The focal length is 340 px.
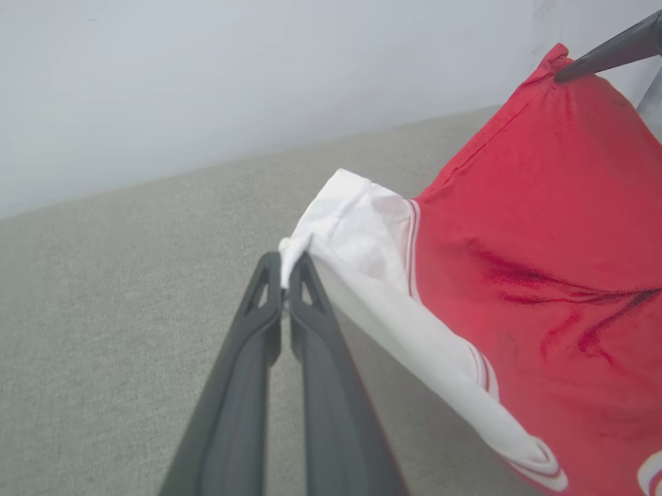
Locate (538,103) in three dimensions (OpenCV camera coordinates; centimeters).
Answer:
(19.6, -13.7, 32.8)

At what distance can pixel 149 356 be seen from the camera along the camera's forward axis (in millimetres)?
245

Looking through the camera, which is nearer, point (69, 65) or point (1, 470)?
point (1, 470)

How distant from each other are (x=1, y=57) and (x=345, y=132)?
1.877ft

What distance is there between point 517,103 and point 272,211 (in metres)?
0.260

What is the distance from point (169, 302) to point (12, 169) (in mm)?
492

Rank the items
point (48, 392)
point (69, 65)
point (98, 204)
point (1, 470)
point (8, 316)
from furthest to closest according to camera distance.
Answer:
point (69, 65)
point (98, 204)
point (8, 316)
point (48, 392)
point (1, 470)

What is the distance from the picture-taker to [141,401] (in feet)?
0.735

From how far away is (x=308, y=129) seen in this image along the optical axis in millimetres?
667

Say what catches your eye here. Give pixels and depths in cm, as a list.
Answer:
- pale wall [136,90]: 50.3 cm

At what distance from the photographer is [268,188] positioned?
1.295ft

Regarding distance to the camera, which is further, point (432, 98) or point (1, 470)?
point (432, 98)

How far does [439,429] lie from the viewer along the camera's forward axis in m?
0.225

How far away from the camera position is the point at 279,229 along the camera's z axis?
338mm

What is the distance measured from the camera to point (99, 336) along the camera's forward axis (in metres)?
0.255

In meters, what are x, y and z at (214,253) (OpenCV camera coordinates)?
(-0.111, 0.005, 0.316)

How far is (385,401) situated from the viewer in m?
0.233

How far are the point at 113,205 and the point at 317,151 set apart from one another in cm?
26.7
